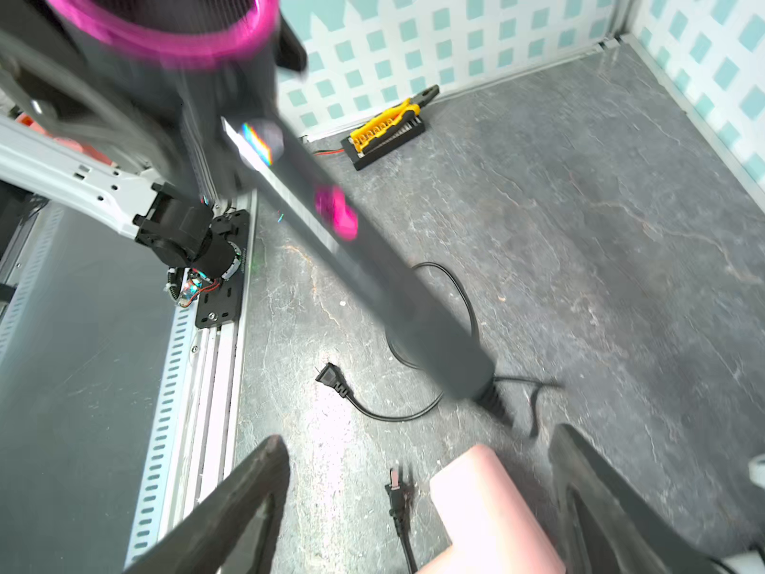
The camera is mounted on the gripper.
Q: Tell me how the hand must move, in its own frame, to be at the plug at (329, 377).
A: Left: 0.112m, then down: 0.209m, then forward: 0.259m
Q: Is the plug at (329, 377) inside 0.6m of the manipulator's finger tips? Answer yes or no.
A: Yes
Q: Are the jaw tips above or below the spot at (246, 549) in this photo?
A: Above
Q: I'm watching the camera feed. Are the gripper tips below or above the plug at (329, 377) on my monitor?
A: Below
